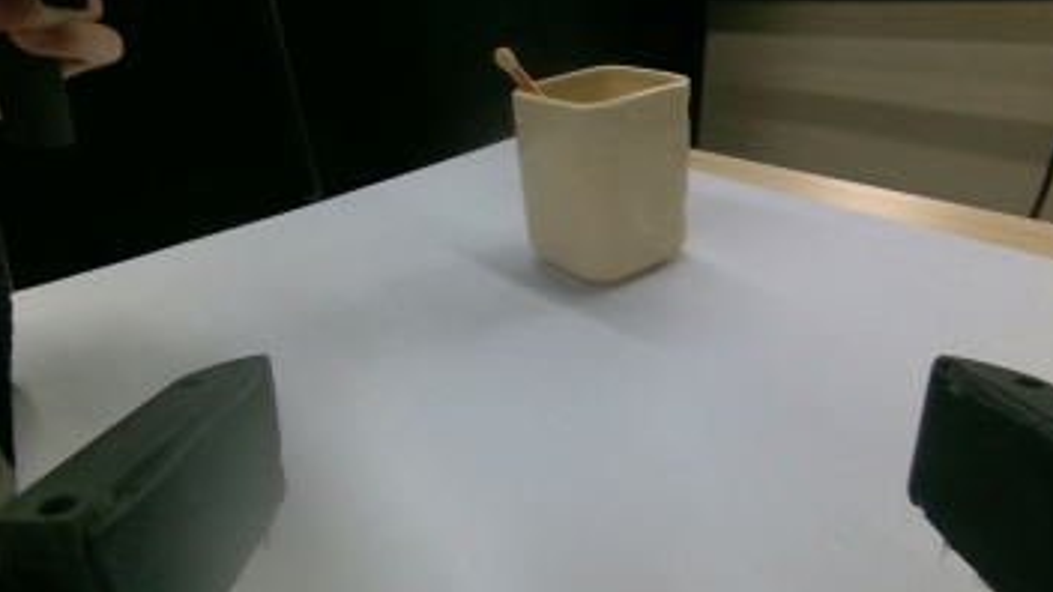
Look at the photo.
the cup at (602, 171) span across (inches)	4
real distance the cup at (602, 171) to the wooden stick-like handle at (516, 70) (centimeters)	9
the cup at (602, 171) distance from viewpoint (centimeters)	35
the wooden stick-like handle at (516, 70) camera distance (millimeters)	377
